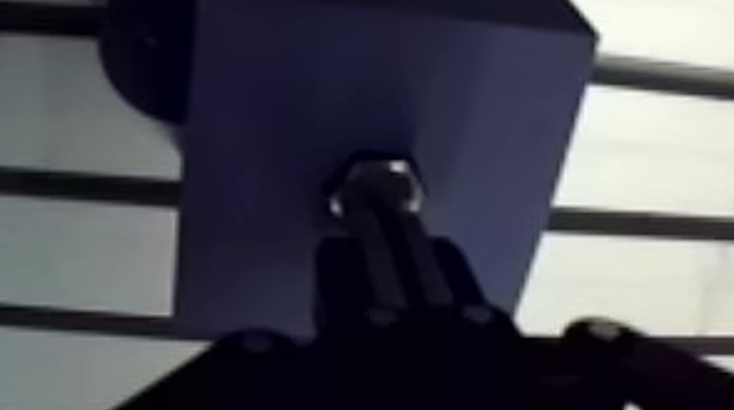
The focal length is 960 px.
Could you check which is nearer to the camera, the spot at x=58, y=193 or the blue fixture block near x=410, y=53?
the blue fixture block near x=410, y=53

